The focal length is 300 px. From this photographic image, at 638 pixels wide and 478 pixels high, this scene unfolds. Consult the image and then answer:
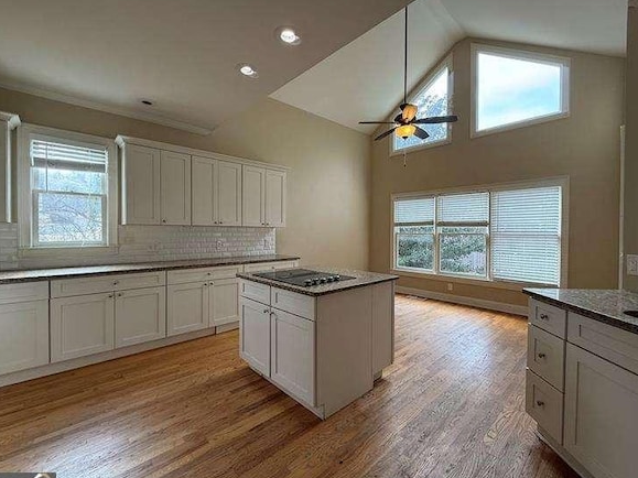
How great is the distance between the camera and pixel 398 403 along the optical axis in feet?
7.42

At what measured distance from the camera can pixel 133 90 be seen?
123 inches

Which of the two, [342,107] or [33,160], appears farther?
[342,107]

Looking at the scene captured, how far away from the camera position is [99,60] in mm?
2575

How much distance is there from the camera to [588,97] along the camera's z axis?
12.8 feet

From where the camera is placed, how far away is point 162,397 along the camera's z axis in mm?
2406

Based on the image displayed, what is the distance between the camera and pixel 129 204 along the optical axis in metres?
3.44

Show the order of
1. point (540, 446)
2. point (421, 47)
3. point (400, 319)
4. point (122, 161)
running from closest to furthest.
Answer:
point (540, 446) → point (122, 161) → point (400, 319) → point (421, 47)

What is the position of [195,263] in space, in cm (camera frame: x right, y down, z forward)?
(-148, 30, 366)

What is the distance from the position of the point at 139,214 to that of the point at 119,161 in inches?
27.9

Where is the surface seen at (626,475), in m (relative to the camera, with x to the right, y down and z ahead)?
(1.31, 1.01, 1.24)

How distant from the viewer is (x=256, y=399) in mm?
2355

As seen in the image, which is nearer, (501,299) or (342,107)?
(501,299)

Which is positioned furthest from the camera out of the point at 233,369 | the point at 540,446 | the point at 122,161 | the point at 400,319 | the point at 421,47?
the point at 421,47

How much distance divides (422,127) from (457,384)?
5.10 meters

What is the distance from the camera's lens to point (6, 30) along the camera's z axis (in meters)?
2.20

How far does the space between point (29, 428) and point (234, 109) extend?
3251mm

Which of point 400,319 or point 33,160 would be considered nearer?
point 33,160

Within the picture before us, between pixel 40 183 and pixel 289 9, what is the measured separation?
311 centimetres

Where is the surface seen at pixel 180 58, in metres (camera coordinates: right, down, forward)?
(-1.15, -1.51, 2.52)

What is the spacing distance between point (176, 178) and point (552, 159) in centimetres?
520

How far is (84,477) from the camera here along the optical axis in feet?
5.39

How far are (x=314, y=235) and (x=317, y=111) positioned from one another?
2.40 meters
